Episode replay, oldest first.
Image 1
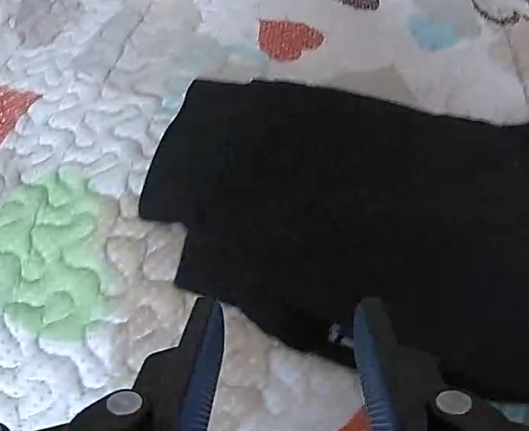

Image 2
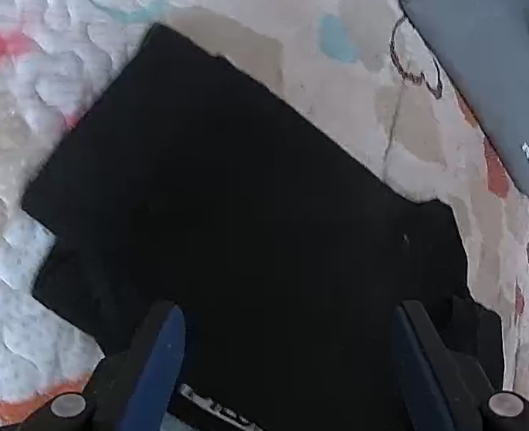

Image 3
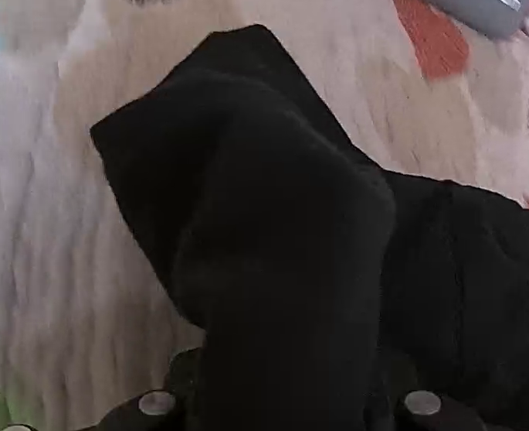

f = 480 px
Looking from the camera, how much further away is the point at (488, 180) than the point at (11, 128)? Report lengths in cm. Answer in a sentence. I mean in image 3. Along the optical axis, the point at (488, 180) lies beyond the point at (11, 128) by 14.8 cm.
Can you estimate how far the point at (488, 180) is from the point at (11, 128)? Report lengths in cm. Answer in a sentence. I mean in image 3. The point at (488, 180) lies at a distance from the point at (11, 128) of about 30.5 cm.
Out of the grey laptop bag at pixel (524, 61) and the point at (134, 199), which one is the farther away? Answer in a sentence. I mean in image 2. Depth comparison of the grey laptop bag at pixel (524, 61) and the point at (134, 199): the farther is the grey laptop bag at pixel (524, 61).
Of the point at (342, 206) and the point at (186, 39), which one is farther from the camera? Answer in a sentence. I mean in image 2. Of the point at (186, 39) and the point at (342, 206), the more distant from the viewpoint is the point at (342, 206).
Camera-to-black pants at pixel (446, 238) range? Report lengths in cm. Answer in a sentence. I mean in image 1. The z-distance from the camera to the black pants at pixel (446, 238) is 26.0 cm.
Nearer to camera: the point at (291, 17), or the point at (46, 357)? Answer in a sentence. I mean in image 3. Looking at the point at (291, 17) and the point at (46, 357), what sits nearer the lens is the point at (46, 357).
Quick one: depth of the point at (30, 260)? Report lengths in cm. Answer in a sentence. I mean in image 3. The scene depth at the point at (30, 260) is 16.0 cm.
